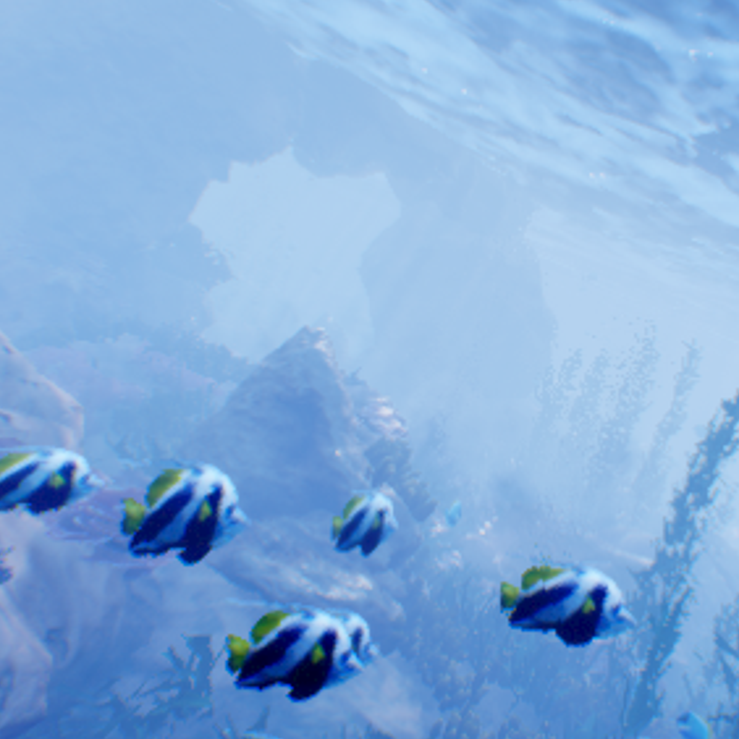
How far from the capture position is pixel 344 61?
29644 mm

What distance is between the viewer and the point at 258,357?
161 ft

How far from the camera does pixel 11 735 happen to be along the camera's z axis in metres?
9.81

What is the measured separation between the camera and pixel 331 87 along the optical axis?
31611 millimetres

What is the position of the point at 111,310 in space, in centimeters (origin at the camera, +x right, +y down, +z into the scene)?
(-827, -206, 2991)

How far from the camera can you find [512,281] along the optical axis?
38553mm

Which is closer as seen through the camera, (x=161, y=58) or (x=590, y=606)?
(x=590, y=606)

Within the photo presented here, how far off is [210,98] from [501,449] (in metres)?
18.5

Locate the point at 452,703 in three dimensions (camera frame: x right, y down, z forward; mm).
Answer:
(1415, 5258, 13470)

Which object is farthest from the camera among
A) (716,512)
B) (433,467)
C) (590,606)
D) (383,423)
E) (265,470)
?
(433,467)

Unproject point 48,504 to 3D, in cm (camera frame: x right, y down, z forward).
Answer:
(-193, 83, 573)

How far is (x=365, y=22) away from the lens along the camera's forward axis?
2368cm

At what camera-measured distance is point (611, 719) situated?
1475 cm

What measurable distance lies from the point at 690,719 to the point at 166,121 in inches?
1104

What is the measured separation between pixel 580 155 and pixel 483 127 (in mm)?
4090

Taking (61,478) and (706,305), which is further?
(706,305)

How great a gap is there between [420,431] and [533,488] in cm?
628

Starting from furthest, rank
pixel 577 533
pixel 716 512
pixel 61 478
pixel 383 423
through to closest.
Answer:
pixel 716 512 > pixel 577 533 > pixel 383 423 > pixel 61 478

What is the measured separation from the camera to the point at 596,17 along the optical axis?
1597cm

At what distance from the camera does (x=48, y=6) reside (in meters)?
27.9

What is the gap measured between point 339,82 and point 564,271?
4437 cm

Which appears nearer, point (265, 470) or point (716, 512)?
point (265, 470)

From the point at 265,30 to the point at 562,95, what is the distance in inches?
505
